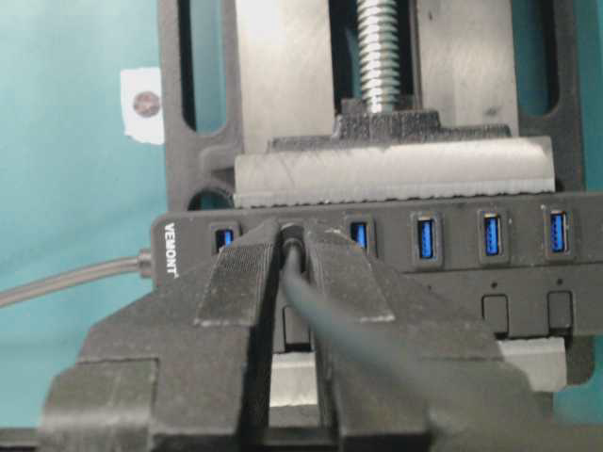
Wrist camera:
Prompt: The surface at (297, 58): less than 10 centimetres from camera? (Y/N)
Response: N

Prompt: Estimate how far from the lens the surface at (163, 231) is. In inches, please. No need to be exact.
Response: It's roughly 7 inches from the lens.

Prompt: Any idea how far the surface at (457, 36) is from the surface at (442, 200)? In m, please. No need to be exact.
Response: 0.07 metres

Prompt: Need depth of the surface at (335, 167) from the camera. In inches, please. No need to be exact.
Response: It's roughly 7 inches from the lens.

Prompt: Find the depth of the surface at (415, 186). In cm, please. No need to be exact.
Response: That's 19 centimetres.

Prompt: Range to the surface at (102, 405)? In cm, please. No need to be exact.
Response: That's 8 centimetres.

